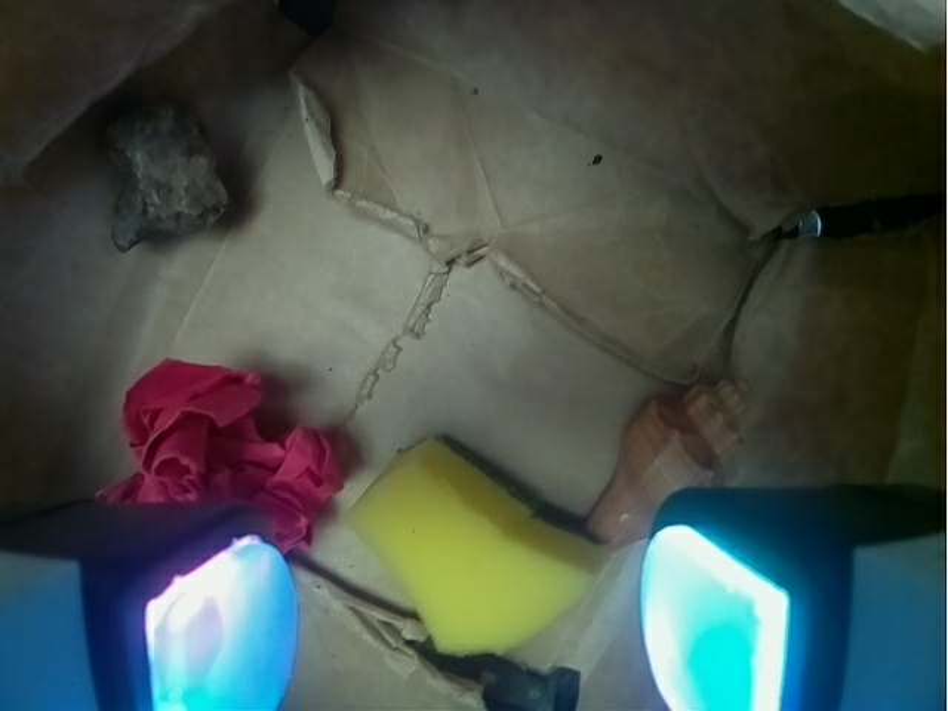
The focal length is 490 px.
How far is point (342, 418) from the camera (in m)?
0.152
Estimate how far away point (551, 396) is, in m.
0.150
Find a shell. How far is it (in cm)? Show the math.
Pixel: (667, 452)
Edges: (607, 540), (723, 379)
Size in pixels = sqrt((723 - 607)**2 + (540 - 379)**2) = 198 px
True size ~ 5.7 cm
Distance = focal length * true size / size in pixels = 490 * 5.7 / 198 = 14.1 cm
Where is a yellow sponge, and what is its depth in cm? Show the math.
Pixel: (474, 556)
Edges: (400, 454), (547, 626)
Size in pixels = sqrt((547 - 400)**2 + (626 - 454)**2) = 226 px
True size ~ 5.7 cm
Distance = focal length * true size / size in pixels = 490 * 5.7 / 226 = 12.4 cm
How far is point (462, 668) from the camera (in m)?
0.142
